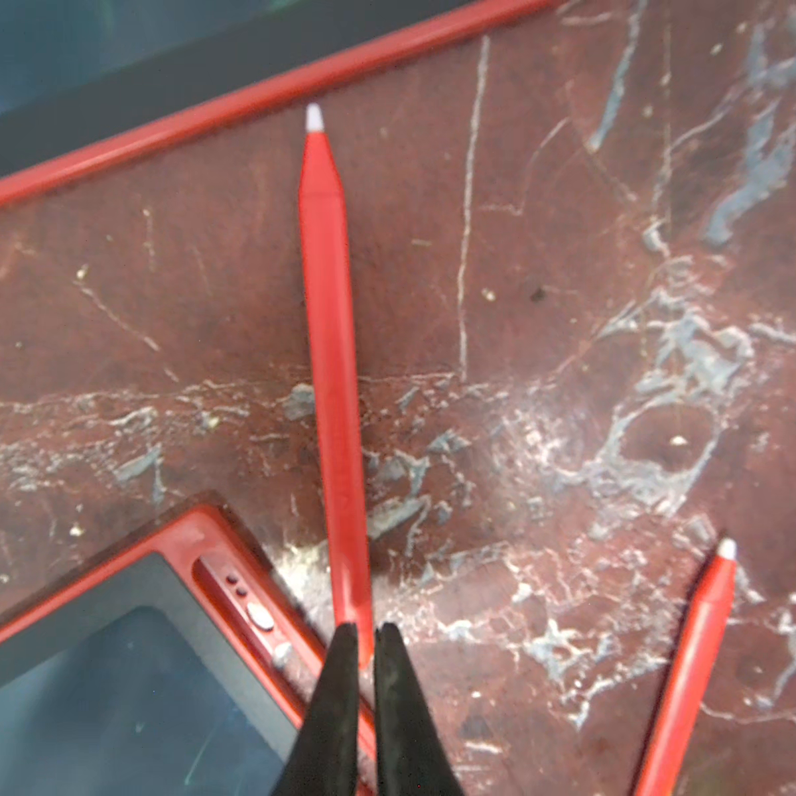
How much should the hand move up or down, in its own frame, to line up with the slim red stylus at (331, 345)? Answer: The up/down move of the end effector in its own frame that lines it up with the slim red stylus at (331, 345) is 5.5 centimeters up.
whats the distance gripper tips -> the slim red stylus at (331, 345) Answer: 6.0 centimeters from the fingertips.
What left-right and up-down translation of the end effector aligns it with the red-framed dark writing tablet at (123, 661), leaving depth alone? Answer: About 6.1 centimeters to the left and 1.8 centimeters down.
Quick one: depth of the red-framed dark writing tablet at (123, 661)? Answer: Somewhere near 11.2 centimeters.
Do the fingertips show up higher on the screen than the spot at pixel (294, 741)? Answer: Yes.
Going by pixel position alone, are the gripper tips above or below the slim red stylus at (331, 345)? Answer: The gripper tips appear below the slim red stylus at (331, 345) in the image.
